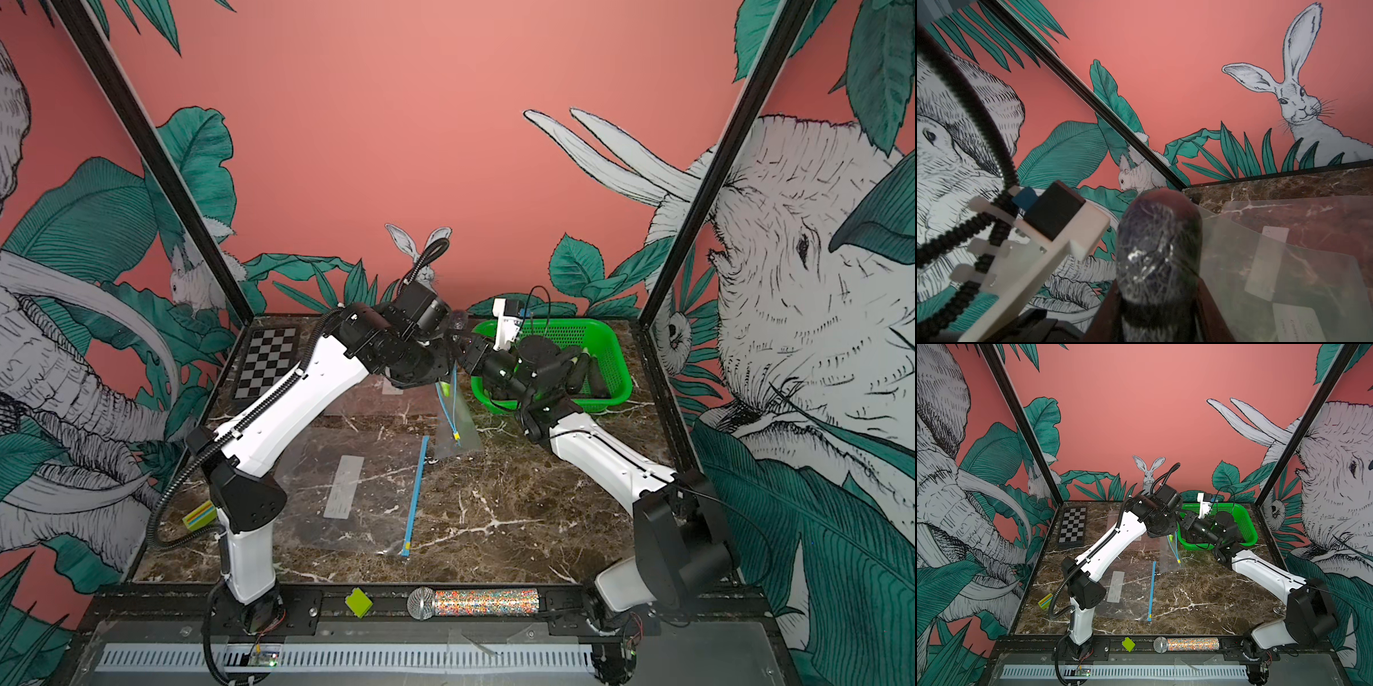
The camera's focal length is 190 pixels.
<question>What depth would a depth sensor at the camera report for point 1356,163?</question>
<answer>Looks like 360 mm.</answer>
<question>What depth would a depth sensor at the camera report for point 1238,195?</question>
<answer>Looks like 535 mm.</answer>
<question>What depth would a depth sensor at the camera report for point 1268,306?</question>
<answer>Looks like 315 mm.</answer>
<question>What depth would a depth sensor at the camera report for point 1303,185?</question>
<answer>Looks like 402 mm.</answer>
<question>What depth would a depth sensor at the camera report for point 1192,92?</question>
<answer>Looks like 489 mm.</answer>
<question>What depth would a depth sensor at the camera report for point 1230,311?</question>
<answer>Looks like 359 mm.</answer>
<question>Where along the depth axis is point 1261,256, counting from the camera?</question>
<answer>It's about 380 mm away.</answer>
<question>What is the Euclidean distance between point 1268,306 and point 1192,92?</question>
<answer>The distance is about 451 mm.</answer>
